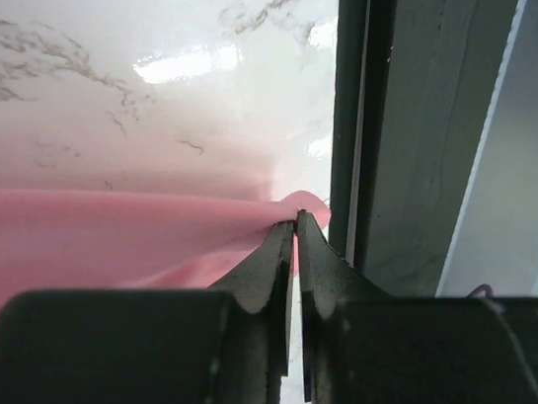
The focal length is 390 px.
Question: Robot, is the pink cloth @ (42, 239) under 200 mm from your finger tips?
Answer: yes

